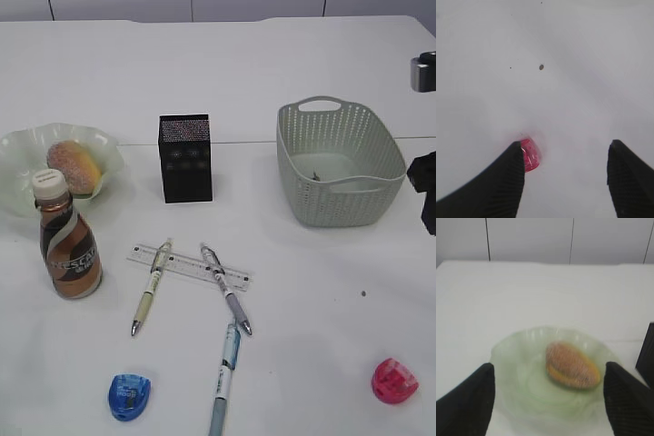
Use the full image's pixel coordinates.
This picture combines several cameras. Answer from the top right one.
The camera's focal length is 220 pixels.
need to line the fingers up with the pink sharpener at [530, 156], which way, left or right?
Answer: left
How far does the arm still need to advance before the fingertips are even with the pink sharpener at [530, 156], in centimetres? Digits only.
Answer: 12
